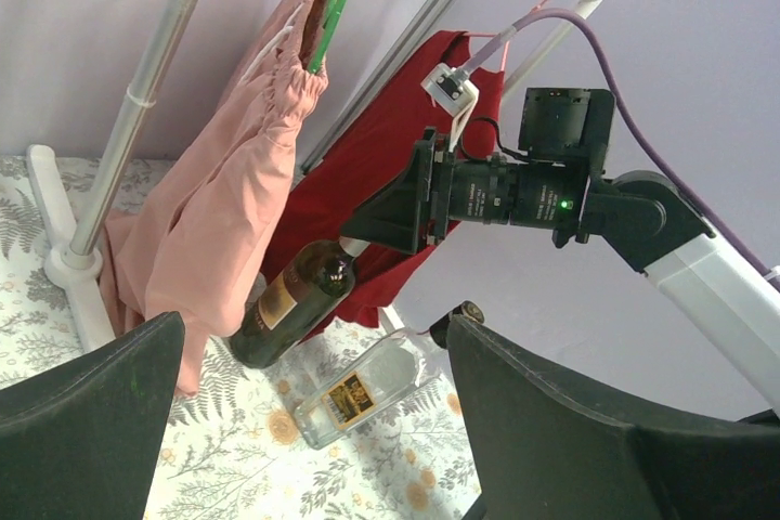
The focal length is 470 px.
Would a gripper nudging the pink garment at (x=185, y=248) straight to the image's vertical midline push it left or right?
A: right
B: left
A
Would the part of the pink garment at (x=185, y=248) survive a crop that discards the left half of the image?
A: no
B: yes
A
